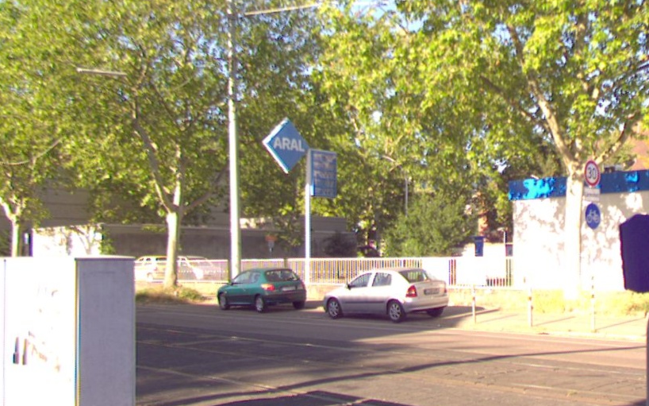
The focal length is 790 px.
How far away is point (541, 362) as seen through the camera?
33.4 feet

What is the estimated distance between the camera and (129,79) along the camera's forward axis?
107 feet

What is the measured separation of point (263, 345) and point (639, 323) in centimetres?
922

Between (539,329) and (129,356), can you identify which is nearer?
(129,356)

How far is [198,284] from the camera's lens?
3750 cm

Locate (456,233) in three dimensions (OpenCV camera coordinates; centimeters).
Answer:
(559, 126, 3294)

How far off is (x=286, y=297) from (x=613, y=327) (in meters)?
12.0

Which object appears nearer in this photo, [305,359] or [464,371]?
[464,371]

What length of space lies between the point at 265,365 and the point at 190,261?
35.0m

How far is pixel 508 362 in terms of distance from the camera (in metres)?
10.4

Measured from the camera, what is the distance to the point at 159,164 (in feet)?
124

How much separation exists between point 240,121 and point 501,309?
17.0m

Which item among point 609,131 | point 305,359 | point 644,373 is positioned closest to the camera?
point 644,373

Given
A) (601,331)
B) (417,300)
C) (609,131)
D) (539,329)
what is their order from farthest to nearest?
(417,300) → (609,131) → (539,329) → (601,331)

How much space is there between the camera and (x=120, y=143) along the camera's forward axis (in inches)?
1506

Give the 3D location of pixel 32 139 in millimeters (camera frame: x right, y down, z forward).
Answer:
(-12631, -2666, 38245)

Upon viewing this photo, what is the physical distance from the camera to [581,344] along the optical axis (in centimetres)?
1427

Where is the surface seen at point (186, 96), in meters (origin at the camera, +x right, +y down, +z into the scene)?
(-5.28, -4.05, 33.11)

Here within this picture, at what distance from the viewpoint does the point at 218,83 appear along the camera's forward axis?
3943 cm

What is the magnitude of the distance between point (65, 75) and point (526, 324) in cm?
1977

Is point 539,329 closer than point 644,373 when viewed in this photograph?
No

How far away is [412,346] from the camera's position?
12.9m

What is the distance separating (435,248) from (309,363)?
70.5ft
